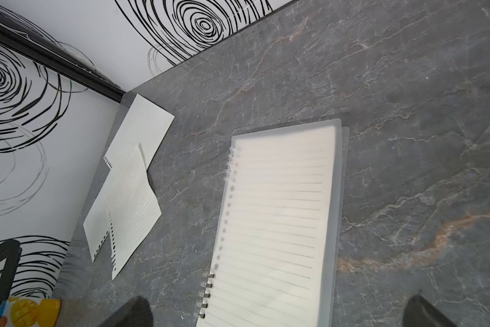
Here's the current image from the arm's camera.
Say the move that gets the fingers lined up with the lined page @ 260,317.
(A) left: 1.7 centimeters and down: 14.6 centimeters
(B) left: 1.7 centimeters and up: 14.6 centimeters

A

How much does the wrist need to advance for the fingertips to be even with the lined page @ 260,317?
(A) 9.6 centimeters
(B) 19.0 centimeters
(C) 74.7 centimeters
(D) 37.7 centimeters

A

